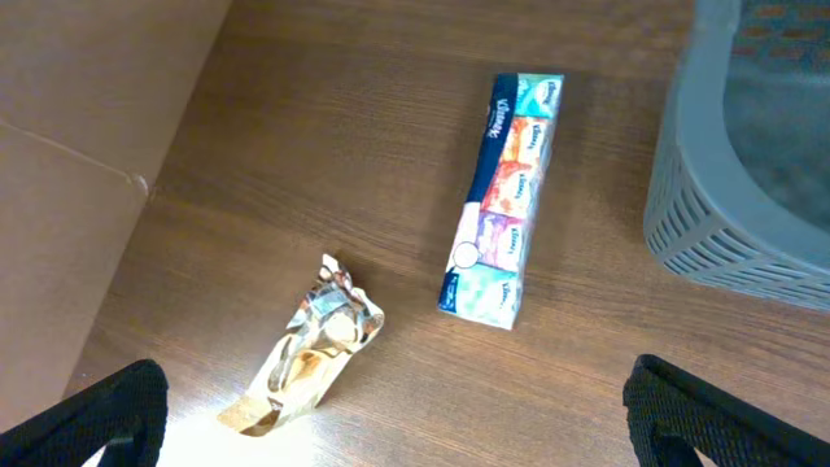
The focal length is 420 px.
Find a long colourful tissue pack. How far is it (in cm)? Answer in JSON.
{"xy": [480, 297], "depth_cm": 40.3}
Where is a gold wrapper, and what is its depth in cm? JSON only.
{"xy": [335, 323], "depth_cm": 44.2}
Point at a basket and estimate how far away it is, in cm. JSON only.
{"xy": [735, 222], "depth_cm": 16.7}
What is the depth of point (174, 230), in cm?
59.3
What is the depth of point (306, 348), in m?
0.452
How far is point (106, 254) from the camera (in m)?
0.588
